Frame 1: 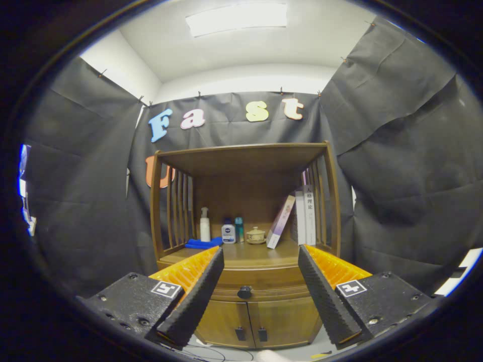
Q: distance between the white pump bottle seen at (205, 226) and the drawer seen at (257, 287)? 0.426 m.
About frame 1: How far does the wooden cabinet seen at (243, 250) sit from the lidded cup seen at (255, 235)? 0.118 m.
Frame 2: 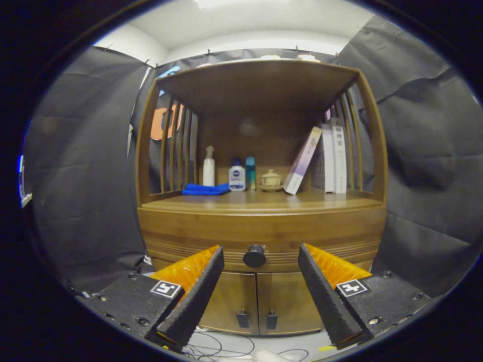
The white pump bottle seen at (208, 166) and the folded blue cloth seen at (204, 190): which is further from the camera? The white pump bottle.
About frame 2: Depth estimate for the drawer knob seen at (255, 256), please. 0.244 m.
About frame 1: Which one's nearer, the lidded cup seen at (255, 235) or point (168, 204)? Point (168, 204).
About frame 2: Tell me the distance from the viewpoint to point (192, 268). 0.104 m.
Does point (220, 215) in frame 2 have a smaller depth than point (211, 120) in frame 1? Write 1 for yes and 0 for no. 1
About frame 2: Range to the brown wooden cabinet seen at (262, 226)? 0.276 m.
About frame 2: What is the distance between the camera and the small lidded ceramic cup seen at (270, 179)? 0.551 m.
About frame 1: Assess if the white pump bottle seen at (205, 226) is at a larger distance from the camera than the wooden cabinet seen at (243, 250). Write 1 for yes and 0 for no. 1
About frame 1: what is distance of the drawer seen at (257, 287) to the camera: 0.355 m.
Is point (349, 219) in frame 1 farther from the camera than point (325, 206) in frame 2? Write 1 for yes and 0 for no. 1
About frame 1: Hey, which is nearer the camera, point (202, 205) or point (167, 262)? Point (167, 262).
